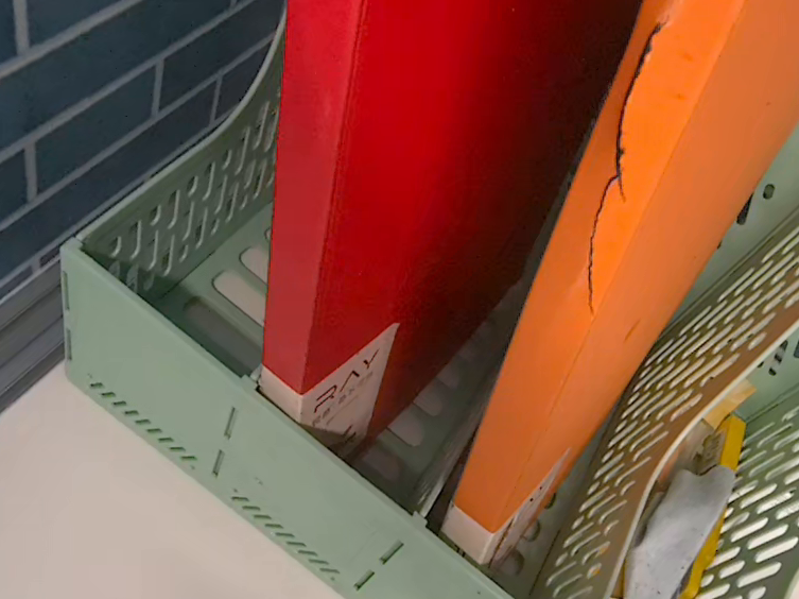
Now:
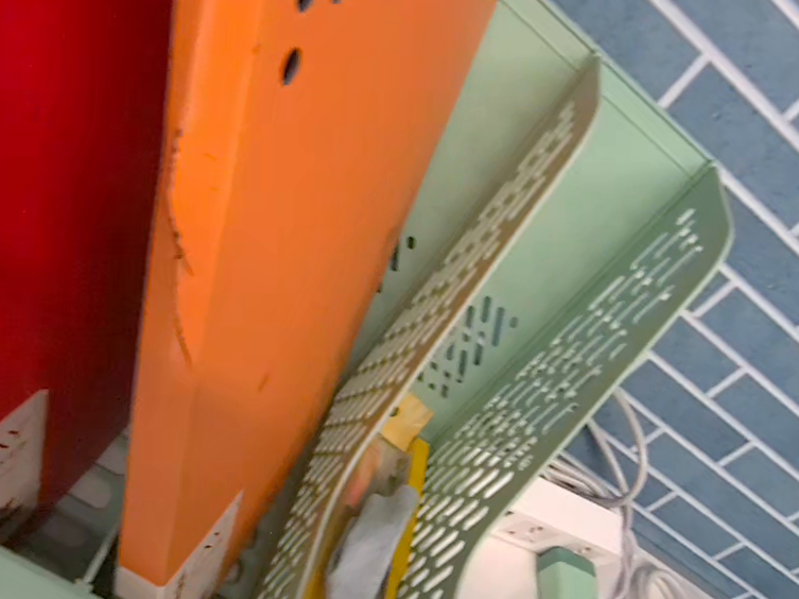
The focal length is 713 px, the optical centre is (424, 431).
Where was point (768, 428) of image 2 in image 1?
out of view
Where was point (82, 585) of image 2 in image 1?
[418, 518]
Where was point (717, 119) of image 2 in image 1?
out of view
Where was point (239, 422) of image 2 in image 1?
[597, 373]
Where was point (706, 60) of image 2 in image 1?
out of view
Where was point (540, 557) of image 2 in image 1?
out of view
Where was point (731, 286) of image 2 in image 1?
out of view
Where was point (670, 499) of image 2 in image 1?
out of view
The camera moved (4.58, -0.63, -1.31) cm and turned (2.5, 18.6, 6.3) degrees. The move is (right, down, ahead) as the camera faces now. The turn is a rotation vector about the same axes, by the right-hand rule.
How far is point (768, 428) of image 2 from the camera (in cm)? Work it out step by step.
In image 1: out of view, so can't triangulate
Depth ≈ 59.0 cm
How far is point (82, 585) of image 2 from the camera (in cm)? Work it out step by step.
In image 1: (418, 518)
Lens distortion: small, but non-square pixels can throw off triangulation
Depth ≈ 27.0 cm
